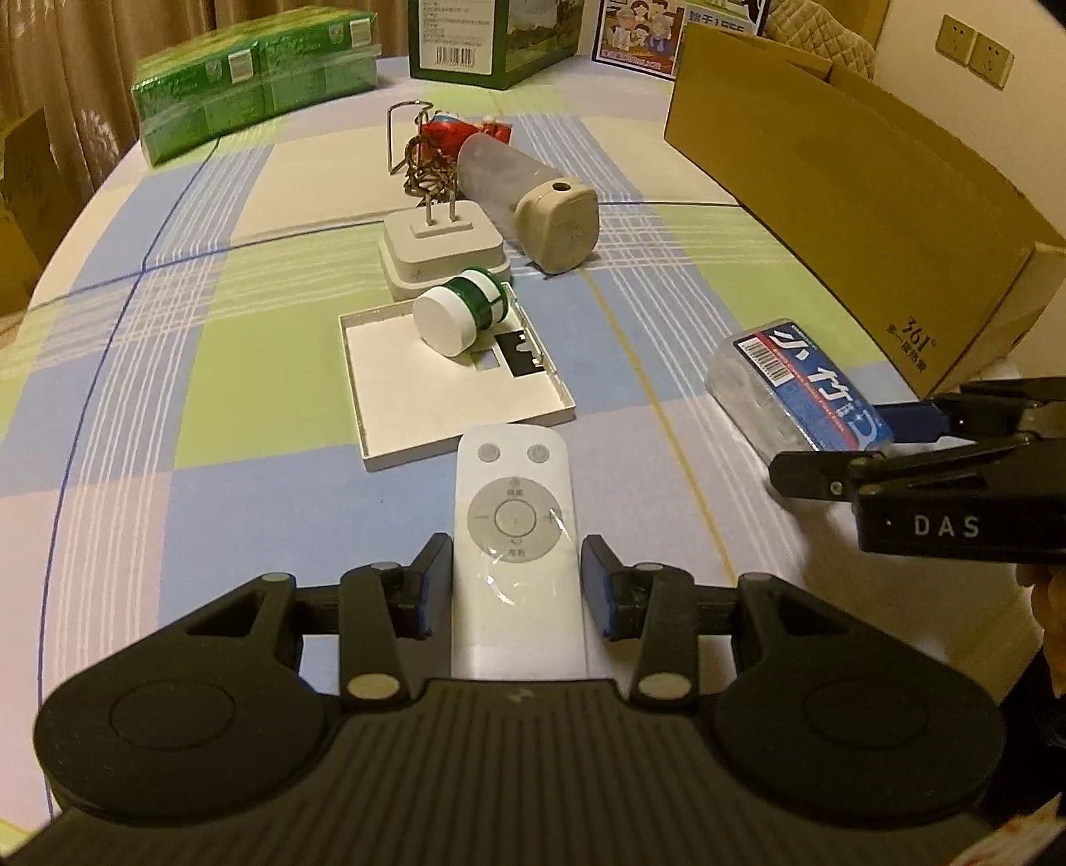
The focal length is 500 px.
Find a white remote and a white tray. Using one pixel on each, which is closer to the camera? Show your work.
White remote: pixel (516, 584), depth ≈ 14.3 cm
White tray: pixel (416, 398), depth ≈ 20.9 cm
Compare the depths: 14.3 < 20.9
Closer to the camera: white remote
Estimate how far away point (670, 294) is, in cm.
26.8
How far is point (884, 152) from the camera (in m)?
0.201
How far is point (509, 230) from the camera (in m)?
0.262
